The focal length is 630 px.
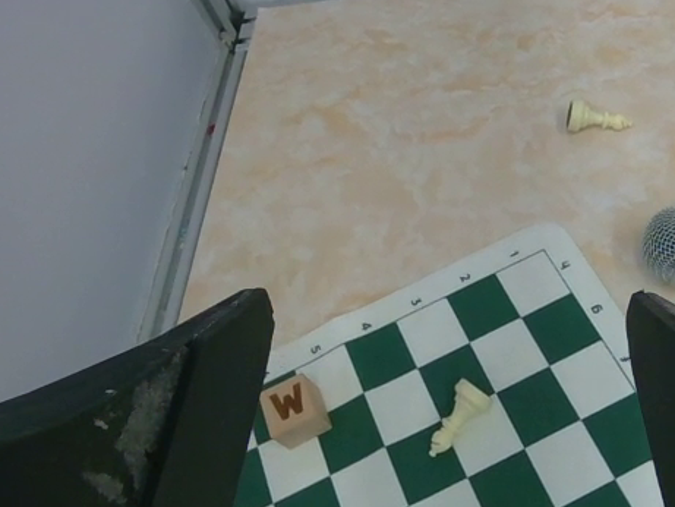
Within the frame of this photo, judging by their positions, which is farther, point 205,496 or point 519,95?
point 519,95

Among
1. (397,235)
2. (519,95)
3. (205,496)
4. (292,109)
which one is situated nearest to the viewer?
(205,496)

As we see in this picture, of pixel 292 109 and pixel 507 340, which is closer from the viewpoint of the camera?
pixel 507 340

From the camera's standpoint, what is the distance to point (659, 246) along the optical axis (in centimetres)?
35.1

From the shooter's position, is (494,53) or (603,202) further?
(494,53)

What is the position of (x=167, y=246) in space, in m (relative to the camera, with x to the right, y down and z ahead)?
(-0.139, -0.006, 0.563)

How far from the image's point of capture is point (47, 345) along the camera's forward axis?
0.456 m

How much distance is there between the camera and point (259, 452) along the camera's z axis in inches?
16.19

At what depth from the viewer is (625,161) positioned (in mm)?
430

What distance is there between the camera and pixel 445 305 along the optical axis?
0.419 m

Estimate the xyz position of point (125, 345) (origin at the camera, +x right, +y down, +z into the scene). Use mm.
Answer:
(-161, 70, 526)

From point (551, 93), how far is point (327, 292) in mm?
236

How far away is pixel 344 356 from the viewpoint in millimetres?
424

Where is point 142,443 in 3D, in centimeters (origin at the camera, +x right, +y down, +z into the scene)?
(-2.7, 2.6, 9.5)

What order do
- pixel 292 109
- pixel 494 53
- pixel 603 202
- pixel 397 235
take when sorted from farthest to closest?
pixel 292 109
pixel 494 53
pixel 397 235
pixel 603 202

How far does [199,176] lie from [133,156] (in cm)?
5.5

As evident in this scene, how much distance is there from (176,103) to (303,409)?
35.2 cm

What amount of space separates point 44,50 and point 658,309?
18.19 inches

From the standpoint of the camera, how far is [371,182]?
492 mm

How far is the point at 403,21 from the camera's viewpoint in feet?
1.890

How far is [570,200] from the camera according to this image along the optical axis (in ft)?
1.409

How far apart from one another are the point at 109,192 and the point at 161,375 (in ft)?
1.482

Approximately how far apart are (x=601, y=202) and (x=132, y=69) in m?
0.397
